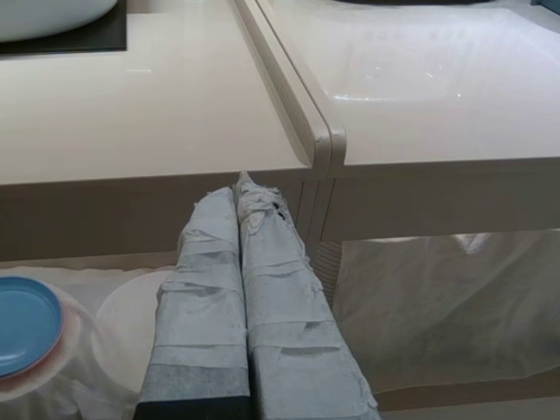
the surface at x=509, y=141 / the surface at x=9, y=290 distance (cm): 75.7
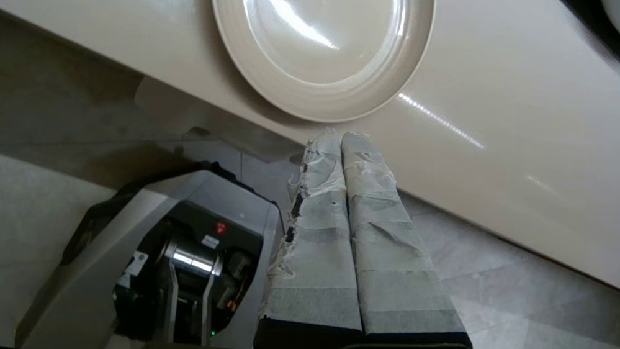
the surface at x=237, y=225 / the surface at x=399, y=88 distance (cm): 79.3
